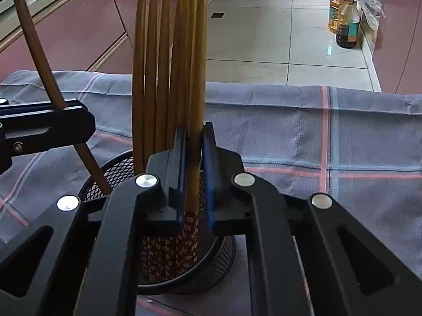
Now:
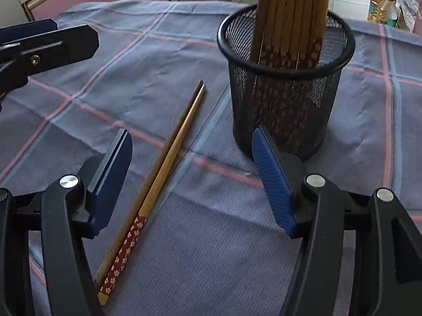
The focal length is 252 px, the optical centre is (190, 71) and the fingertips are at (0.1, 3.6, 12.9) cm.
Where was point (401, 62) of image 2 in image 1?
[348, 143]
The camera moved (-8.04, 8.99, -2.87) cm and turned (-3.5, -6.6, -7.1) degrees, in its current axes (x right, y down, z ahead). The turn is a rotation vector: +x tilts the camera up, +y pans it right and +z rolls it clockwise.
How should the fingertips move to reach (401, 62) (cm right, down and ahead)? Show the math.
Match in image 1: (348, 143)
Lens distortion: too large to triangulate
Depth by eye ≈ 21.8 cm
Right of the camera ≈ 24.8 cm
Down from the camera ≈ -1.1 cm
Offset = (right, down, depth) − fingertips = (24.8, -1.1, 21.8) − (0.1, 3.6, 12.9) = (24.7, -4.7, 8.9) cm
If I closed now, would that point be between the fingertips? no
